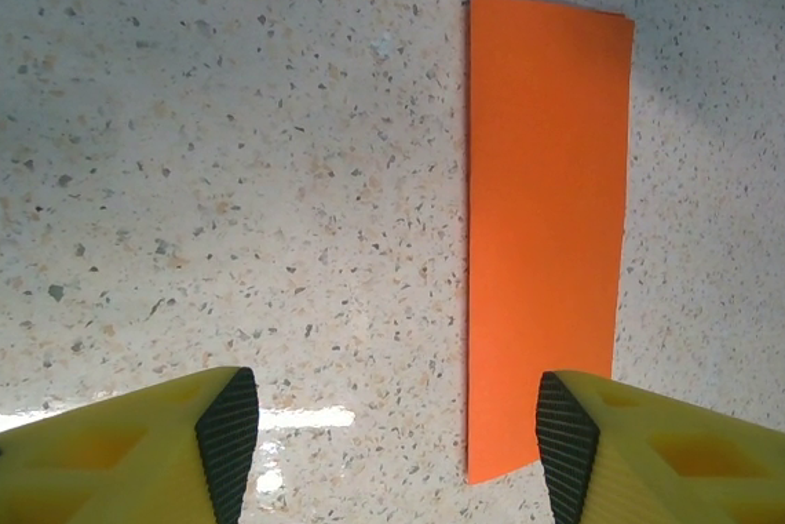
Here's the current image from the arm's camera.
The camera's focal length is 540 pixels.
> Does the paper at (548, 226) sit on the left-hand side of the gripper in this picture?
No
